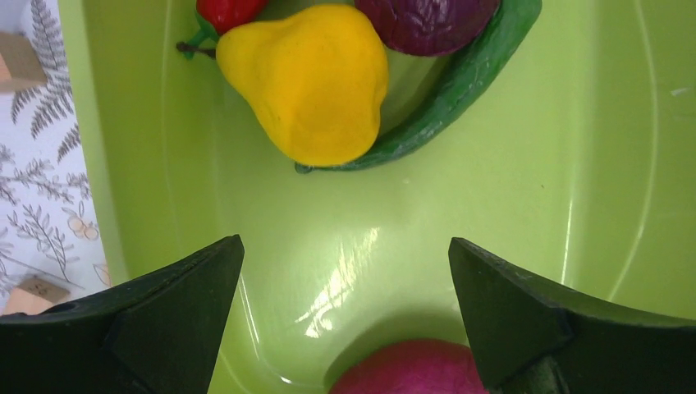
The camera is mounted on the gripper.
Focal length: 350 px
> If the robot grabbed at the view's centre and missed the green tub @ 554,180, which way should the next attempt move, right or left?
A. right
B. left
A
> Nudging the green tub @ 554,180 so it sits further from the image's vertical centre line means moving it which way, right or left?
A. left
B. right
B
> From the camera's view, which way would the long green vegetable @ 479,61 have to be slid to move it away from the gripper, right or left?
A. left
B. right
B
